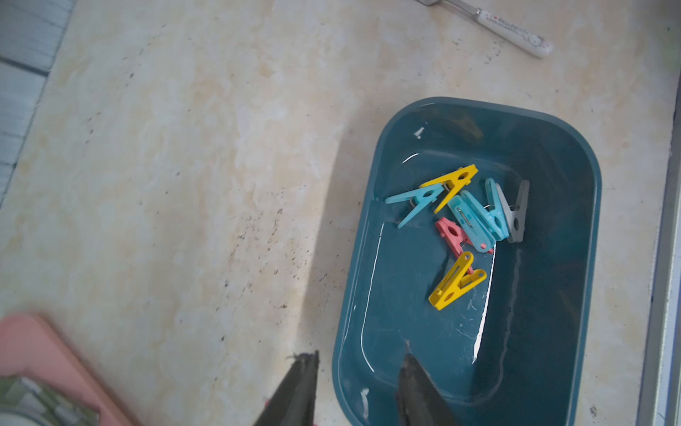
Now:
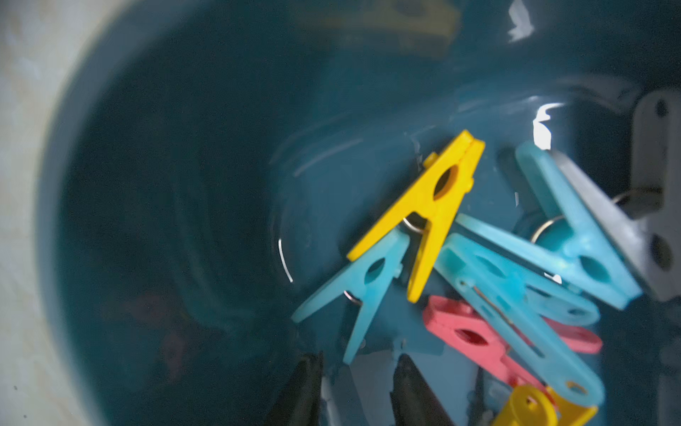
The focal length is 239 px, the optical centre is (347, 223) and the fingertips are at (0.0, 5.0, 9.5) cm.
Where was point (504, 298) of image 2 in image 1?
[470, 215]
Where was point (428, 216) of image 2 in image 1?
[454, 183]
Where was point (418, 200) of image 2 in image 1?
[453, 177]
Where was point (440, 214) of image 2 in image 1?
[458, 185]
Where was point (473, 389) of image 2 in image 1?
[442, 263]
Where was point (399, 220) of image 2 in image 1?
[443, 180]
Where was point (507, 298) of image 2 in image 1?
[471, 215]
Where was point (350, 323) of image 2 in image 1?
[406, 213]
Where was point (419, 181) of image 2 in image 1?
[455, 172]
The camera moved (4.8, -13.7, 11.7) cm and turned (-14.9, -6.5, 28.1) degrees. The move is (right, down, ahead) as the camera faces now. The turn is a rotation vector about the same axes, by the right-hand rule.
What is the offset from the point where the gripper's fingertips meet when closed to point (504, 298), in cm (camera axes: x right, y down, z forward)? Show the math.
Match in image 1: (470, 215)
Lens distortion: small
With the camera's turn undone = (470, 215) rotated by (14.9, 6.5, -28.1) degrees = (480, 76)
Parallax in y = 76 - 298 = -222 px
Pixels from centre = 76 - 223 = -147 px
Depth = (focal length * move down - pixels from centre * move ahead) / parallax = (239 * (-13.7) - (-147) * 11.7) / (-222) = (-3274.3 - (-1719.9)) / (-222) = -1554.4 / (-222) = 7.0 cm
Right of the camera ≈ 4.6 cm
Down from the camera ≈ 2.0 cm
From the fingertips = (right, down, depth) - fingertips = (4.6, 2.0, 7.0) - (0.0, 5.0, 9.5) = (4.6, -3.0, -2.5) cm
Would closing now pinch that exact spot? no
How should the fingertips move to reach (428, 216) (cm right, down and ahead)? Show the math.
Match in image 1: (454, 183)
Lens distortion: small
With the camera's turn undone = (454, 183) rotated by (14.9, 6.5, -28.1) degrees = (448, 49)
Parallax in y = 49 - 216 = -167 px
Pixels from centre = 49 - 223 = -174 px
Depth = (focal length * move down - pixels from centre * move ahead) / parallax = (239 * (-13.7) - (-174) * 11.7) / (-167) = (-3274.3 - (-2035.8)) / (-167) = -1238.5 / (-167) = 7.4 cm
Right of the camera = (x - centre x) * depth / focal length = (428 - 347) * 7.4 / 239 = 2.5 cm
Down from the camera = (y - centre y) * depth / focal length = (216 - 223) * 7.4 / 239 = -0.2 cm
From the fingertips = (right, down, depth) - fingertips = (2.5, -0.2, 7.4) - (0.0, 5.0, 9.5) = (2.5, -5.2, -2.1) cm
Would closing now pinch that exact spot? no
